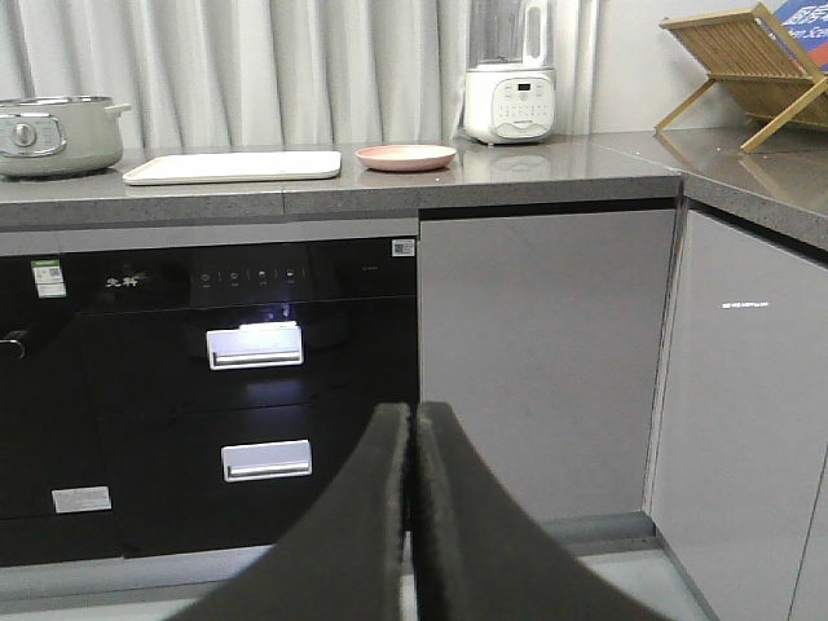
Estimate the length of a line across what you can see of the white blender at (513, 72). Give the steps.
Real size ≈ 19.3 cm
Edges: (466, 72), (553, 72)
Size in pixels = 553 - 466 = 87 px
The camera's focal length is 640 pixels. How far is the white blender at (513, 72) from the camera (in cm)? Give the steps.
Depth = focal length × real size / size in pixels = 640 × 19.3 / 87 = 142.0 cm
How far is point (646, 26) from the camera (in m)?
1.602
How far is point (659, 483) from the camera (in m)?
1.314
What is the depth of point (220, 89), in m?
1.568
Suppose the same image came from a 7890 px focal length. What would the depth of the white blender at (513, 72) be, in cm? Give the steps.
Depth = focal length × real size / size in pixels = 7890 × 19.3 / 87 = 1750.3 cm
